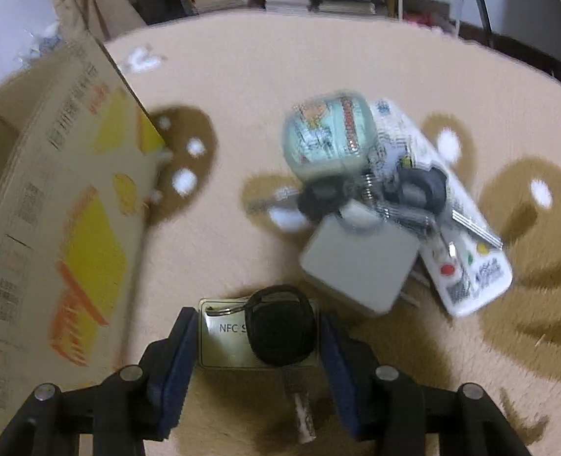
between the surface at (267, 400) and the NFC card near (224, 339) which is further from camera
Answer: The surface at (267, 400)
Find the distance between the surface at (248, 103) and the camera.
Answer: About 0.224 m
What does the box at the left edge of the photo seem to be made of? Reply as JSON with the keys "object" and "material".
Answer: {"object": "box at the left edge", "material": "cardboard"}
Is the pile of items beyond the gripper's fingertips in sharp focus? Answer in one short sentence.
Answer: No, the pile looks soft and blurry.
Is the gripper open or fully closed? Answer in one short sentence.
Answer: The gripper is open, with a gap between its two black fingers.
Could you check which is nearer to the camera, the black key fob near (281, 329) or the spot near (357, 263)?
Answer: The black key fob
